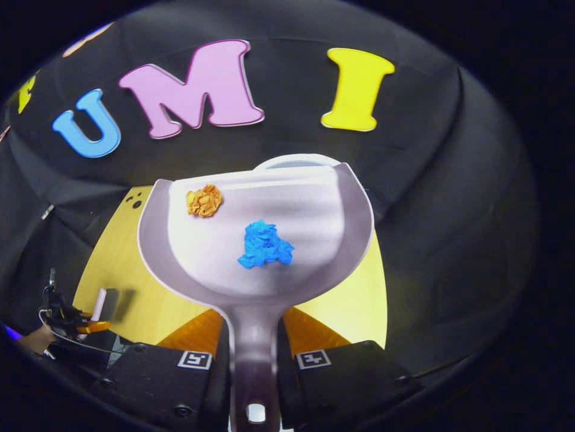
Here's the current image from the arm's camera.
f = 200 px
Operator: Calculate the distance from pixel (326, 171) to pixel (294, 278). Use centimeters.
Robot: 11.9 cm
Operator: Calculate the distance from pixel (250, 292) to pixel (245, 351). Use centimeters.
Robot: 6.2 cm
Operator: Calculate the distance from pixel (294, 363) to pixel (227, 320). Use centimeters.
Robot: 5.3 cm
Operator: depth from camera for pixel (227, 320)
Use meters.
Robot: 0.094 m
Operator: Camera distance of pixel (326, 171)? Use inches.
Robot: 7.4 in
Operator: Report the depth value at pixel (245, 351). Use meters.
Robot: 0.076 m
